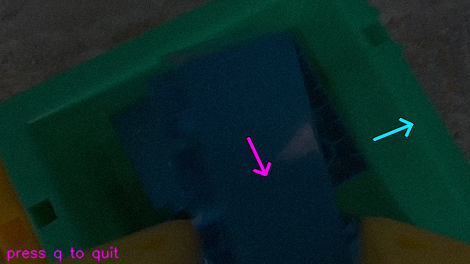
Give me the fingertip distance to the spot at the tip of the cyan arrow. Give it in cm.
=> The distance from the fingertips to the spot at the tip of the cyan arrow is 7 cm.
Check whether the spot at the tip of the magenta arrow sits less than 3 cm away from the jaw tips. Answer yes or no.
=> Yes
